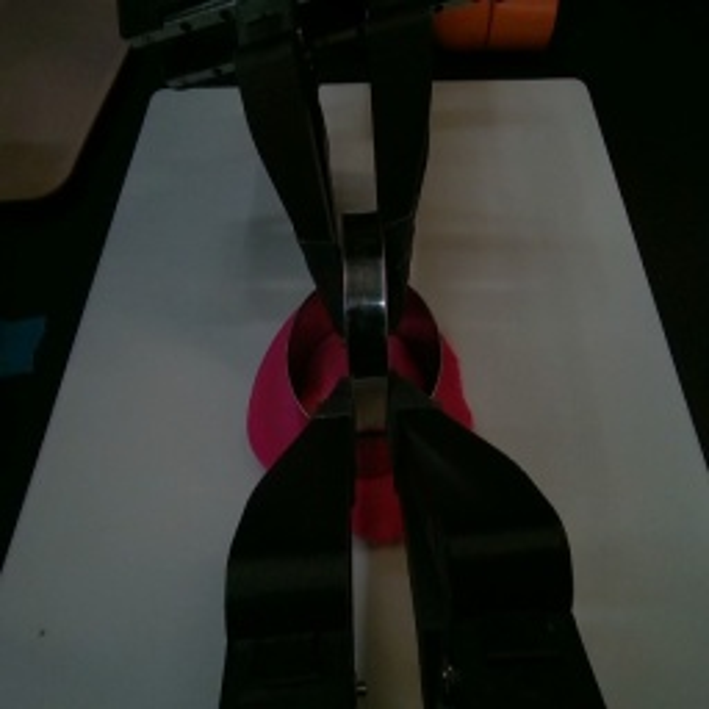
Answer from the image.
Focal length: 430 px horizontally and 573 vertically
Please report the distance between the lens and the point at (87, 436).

16.4cm

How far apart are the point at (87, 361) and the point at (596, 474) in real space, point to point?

20.1cm

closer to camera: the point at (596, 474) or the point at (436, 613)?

The point at (436, 613)

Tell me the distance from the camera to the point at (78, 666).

13.7cm

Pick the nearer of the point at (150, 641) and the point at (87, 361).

The point at (150, 641)

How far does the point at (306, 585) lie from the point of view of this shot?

7.1cm

